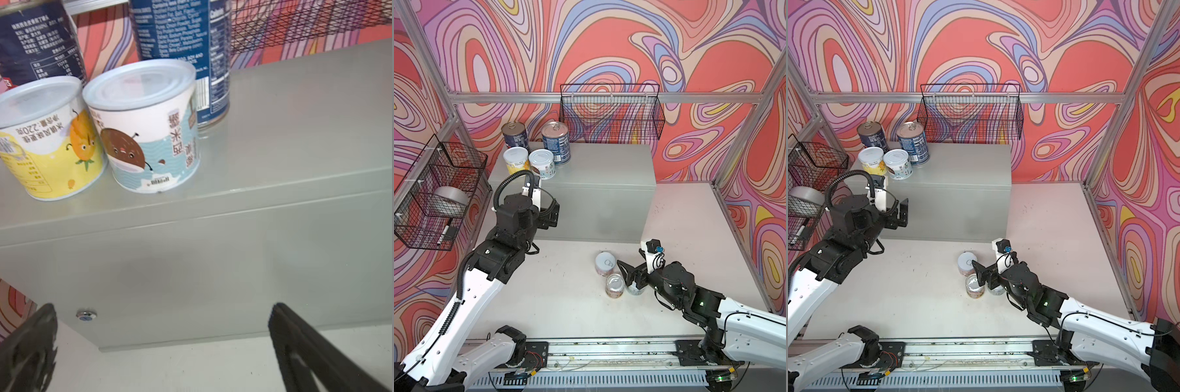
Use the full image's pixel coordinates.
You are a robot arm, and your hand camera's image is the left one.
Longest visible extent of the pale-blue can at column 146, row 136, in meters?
0.093 m
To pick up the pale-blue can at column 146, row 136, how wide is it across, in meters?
0.064 m
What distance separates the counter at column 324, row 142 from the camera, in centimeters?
16.6 cm
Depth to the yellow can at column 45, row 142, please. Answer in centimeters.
14.4 cm
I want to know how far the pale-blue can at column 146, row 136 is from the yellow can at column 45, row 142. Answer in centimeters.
6.9 cm
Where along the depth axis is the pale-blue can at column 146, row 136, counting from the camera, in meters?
0.132 m
